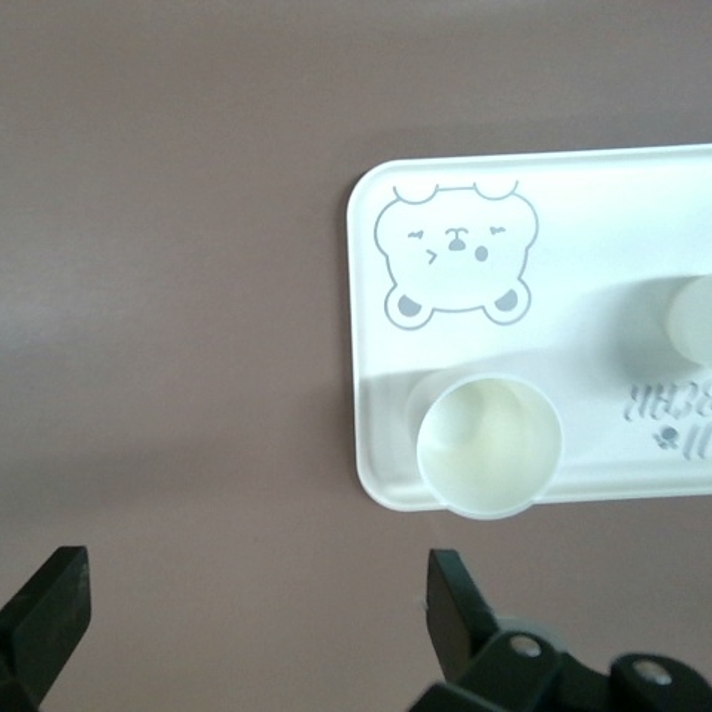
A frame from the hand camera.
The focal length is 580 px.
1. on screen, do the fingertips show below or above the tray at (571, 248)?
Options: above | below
below
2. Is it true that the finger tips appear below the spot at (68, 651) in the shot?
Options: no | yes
no
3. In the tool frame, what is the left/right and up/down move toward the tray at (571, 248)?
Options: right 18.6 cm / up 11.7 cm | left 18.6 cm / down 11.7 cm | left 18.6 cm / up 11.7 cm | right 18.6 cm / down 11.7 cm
right 18.6 cm / up 11.7 cm
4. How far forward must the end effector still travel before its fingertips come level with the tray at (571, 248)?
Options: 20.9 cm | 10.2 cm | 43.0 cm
20.9 cm
